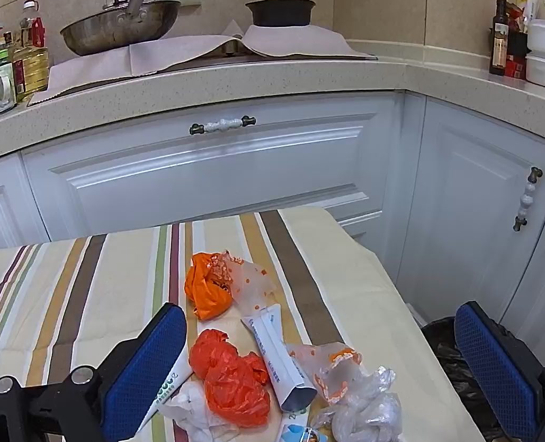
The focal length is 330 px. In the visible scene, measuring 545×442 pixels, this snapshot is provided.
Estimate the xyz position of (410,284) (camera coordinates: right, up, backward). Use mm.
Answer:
(373, -178, -829)

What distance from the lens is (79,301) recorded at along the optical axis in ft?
1.17

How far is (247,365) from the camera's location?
24.5 cm

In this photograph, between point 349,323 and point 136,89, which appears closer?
point 349,323

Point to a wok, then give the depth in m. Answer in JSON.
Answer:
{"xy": [118, 28], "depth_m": 0.555}

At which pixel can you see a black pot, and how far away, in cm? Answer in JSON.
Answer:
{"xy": [281, 8], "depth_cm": 70.9}

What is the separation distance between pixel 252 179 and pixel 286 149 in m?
0.09

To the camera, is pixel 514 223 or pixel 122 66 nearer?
pixel 514 223

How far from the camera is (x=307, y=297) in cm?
34.9

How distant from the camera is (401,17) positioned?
726 millimetres

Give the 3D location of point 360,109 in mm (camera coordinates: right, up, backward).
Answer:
(182, 237, -645)

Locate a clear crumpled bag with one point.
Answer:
(368, 417)

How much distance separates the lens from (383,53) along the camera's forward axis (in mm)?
828

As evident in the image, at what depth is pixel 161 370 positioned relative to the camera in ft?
0.31

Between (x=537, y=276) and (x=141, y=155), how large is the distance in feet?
2.43

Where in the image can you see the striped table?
[29, 297]

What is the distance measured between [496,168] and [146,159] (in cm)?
63.1

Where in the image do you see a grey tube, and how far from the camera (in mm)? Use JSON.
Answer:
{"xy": [281, 359], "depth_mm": 240}

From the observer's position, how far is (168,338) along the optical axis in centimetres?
10.2

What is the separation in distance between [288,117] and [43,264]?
0.51 metres

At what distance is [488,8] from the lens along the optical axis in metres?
0.67

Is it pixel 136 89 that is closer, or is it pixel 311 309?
pixel 311 309
